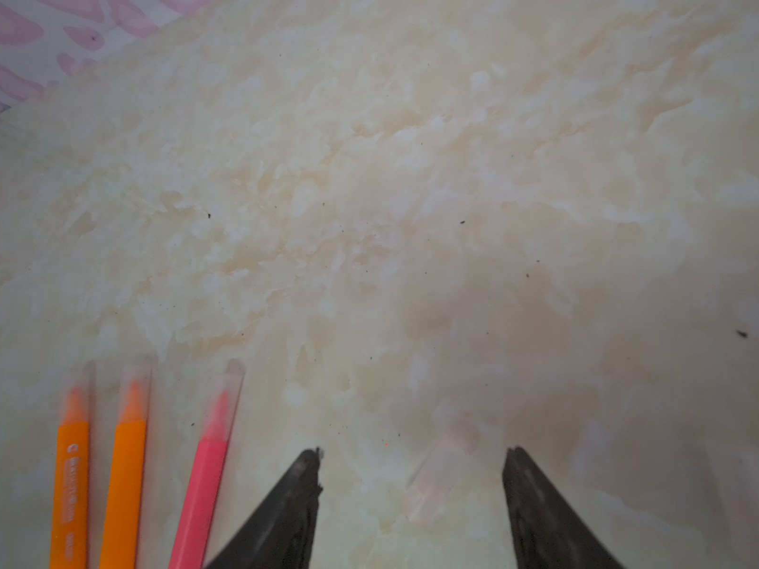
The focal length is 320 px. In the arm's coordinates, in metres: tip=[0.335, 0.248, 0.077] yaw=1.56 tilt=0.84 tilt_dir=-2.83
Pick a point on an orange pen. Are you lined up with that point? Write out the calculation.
Orange pen: pixel (125, 479)
Spot straight below the gripper: (452, 439)
Gap right in the picture ≈ -0.204 m
Gap up in the picture ≈ -0.026 m
Picture right, in the arm's axes = (cos(yaw), sin(yaw)) = (cos(1.56), sin(1.56)) = (0.011, 1.000)
Picture up, in the arm's axes = (-sin(yaw), cos(yaw)) = (-1.000, 0.011)
Move = gap right · picture right + gap up · picture up = -0.204 · (0.011, 1.000) + (-0.026) · (-1.000, 0.011) = (0.024, -0.204) m
New position = tip + move = (0.335, 0.248) + (0.024, -0.204) = (0.359, 0.044) m
Distance to move = √(0.024² + (-0.204)²) = 0.205 m
Lined up (within 0.02 m)? 0.205 ≥ 0.02, so no
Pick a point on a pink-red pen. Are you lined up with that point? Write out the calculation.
Pink-red pen: pixel (189, 548)
Spot straight below the gripper: (452, 439)
Gap right in the picture ≈ -0.142 m
Gap up in the picture ≈ -0.054 m
Picture right, in the arm's axes = (cos(yaw), sin(yaw)) = (cos(1.56), sin(1.56)) = (0.011, 1.000)
Picture up, in the arm's axes = (-sin(yaw), cos(yaw)) = (-1.000, 0.011)
Move = gap right · picture right + gap up · picture up = -0.142 · (0.011, 1.000) + (-0.054) · (-1.000, 0.011) = (0.052, -0.143) m
New position = tip + move = (0.335, 0.248) + (0.052, -0.143) = (0.387, 0.105) m
Distance to move = √(0.052² + (-0.143)²) = 0.152 m
Lined up (within 0.02 m)? 0.152 ≥ 0.02, so no
